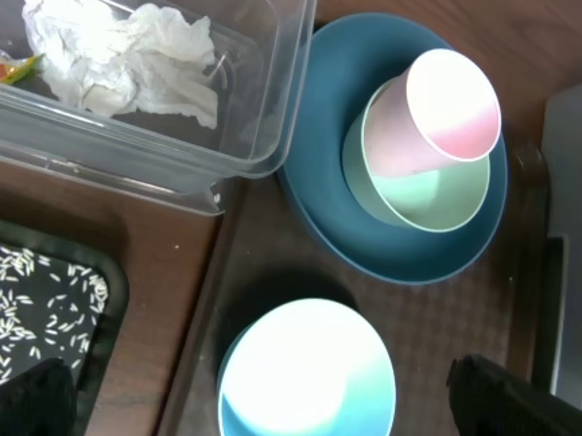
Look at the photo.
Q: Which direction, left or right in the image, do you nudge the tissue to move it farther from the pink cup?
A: left
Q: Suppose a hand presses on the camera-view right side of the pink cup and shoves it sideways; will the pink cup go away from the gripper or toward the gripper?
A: toward the gripper
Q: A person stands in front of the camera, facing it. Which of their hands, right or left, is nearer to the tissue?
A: right
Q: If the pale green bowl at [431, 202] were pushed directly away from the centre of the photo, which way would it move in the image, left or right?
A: right
